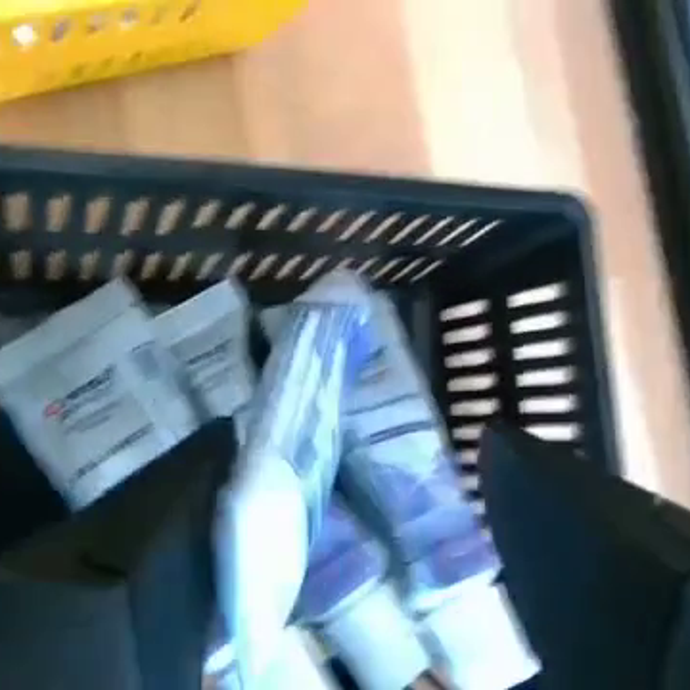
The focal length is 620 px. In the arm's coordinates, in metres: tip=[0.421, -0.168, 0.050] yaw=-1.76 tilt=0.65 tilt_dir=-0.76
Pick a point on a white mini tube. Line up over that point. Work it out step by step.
White mini tube: pixel (278, 487)
Where the gripper would land: (257, 449)
Offset right in the image ~ -0.020 m (measured in the arm's xy plane; from this camera angle, the point appears right of the landing spot)
Offset up in the image ~ -0.006 m
Image right, in the arm's axes = (cos(yaw), sin(yaw)) = (cos(-1.76), sin(-1.76)) = (-0.188, -0.982)
Image up, in the arm's axes = (-sin(yaw), cos(yaw)) = (0.982, -0.188)
Move = offset right * image right + offset up * image up = -0.020 * (-0.188, -0.982) + (-0.006) * (0.982, -0.188) = (-0.002, 0.021) m
Goal = tip + move = (0.421, -0.168) + (-0.002, 0.021) = (0.419, -0.147) m
Length of the move = sqrt((-0.002)**2 + 0.021**2) = 0.021 m
Lined up before moving (within 0.02 m)? 0.021 >= 0.02, so no
